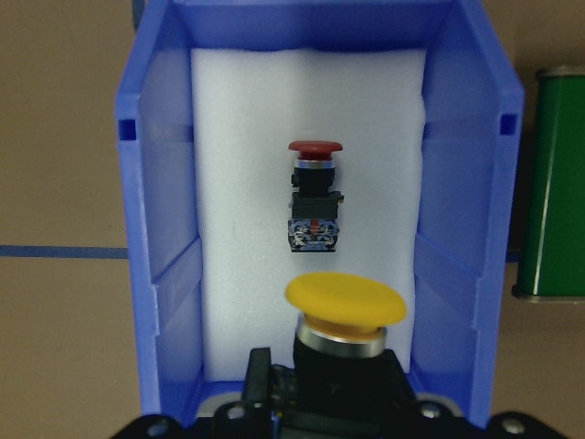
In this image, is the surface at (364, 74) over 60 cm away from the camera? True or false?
false

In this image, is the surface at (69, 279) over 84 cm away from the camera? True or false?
false

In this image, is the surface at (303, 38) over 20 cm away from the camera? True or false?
true

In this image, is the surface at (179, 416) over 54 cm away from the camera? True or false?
false

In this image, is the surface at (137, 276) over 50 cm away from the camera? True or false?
false

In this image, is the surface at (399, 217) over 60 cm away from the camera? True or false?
false

